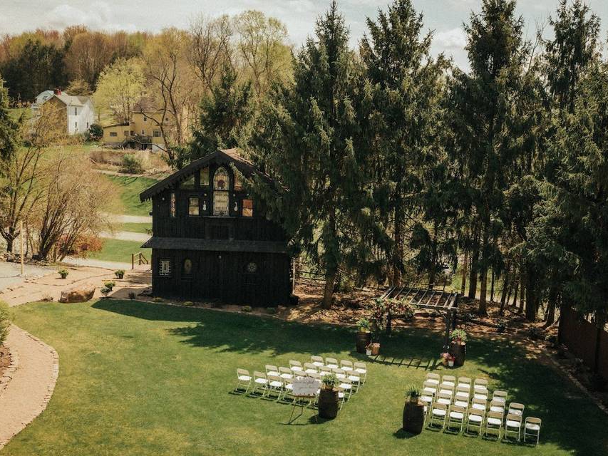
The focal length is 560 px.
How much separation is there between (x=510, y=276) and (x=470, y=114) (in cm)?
812

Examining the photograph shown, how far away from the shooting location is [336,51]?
27821 millimetres

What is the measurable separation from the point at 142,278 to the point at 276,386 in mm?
18885

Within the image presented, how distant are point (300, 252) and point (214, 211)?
5232mm

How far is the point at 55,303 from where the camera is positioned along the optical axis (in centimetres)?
2730

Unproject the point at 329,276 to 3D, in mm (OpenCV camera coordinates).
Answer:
(1311, 2455, 28729)

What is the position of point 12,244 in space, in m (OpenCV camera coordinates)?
(-20.42, 1.17, 39.53)

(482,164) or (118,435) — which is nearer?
(118,435)

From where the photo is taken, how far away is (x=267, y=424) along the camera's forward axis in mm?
16708

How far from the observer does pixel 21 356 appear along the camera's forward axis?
20766mm

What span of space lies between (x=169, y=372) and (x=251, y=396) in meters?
3.52

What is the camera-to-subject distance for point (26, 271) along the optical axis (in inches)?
1322

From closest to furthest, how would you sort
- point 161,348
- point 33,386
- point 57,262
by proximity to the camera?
1. point 33,386
2. point 161,348
3. point 57,262

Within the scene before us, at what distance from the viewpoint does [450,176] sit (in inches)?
1112

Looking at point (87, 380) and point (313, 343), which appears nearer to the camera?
point (87, 380)

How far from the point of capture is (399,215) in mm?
28666

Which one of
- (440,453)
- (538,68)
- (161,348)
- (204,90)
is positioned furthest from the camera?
(204,90)

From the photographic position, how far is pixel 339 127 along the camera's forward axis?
90.4ft

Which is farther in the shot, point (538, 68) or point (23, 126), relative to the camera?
point (23, 126)

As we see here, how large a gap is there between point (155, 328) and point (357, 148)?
12653 mm

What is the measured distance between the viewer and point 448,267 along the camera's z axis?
101ft

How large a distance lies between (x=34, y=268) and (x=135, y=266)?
25.8 feet

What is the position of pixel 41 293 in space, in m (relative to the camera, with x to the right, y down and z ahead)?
(-13.42, 3.34, 28.86)
